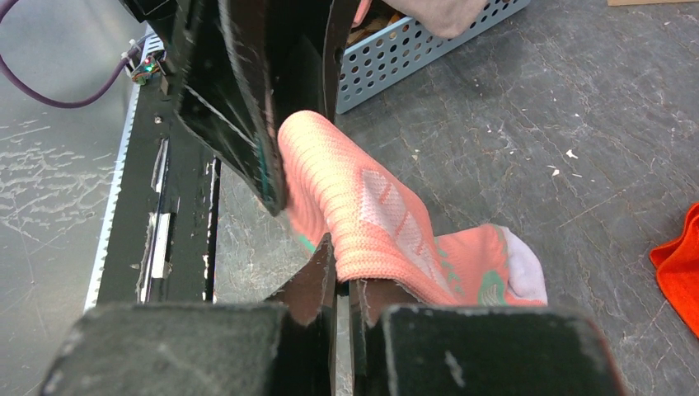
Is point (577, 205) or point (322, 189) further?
point (577, 205)

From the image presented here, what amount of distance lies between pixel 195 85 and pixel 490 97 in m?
0.302

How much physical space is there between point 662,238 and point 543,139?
0.124 m

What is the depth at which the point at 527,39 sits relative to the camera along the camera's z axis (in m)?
0.397

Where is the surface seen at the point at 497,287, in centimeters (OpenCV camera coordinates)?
(11.2, 6.6, 26.5)

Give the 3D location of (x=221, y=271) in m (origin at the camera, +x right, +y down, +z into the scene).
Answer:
(-0.121, 0.069, 0.340)

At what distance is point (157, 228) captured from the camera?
1.217ft

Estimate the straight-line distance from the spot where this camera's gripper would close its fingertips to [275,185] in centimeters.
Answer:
5.0

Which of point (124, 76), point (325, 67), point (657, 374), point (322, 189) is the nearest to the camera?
point (322, 189)

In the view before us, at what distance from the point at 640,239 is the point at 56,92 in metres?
0.711

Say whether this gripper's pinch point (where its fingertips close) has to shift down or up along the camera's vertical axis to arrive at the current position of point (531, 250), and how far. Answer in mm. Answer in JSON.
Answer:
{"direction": "down", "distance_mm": 26}

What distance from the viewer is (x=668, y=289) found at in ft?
0.872

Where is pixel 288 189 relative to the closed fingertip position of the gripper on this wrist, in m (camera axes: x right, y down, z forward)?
(-0.027, -0.022, 0.025)

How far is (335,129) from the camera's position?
0.146m

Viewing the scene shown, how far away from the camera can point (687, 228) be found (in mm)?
255

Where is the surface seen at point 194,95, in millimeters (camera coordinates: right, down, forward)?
(-78, -53, 181)

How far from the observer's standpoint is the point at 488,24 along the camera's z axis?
0.404 meters

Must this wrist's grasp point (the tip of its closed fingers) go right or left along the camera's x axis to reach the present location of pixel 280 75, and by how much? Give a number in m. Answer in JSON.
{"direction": "left", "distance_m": 0.036}

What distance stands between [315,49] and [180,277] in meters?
0.263

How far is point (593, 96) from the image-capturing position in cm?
35.2

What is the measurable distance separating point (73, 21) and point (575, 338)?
2.553 ft

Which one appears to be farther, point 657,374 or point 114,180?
point 114,180

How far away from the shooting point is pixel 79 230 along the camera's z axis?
1.265 ft

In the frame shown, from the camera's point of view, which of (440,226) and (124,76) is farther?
(124,76)

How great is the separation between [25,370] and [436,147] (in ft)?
1.445

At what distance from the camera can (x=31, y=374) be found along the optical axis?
12.78 inches

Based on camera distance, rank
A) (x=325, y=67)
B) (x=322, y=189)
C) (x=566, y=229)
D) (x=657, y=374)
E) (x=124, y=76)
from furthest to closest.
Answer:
(x=124, y=76), (x=566, y=229), (x=657, y=374), (x=325, y=67), (x=322, y=189)
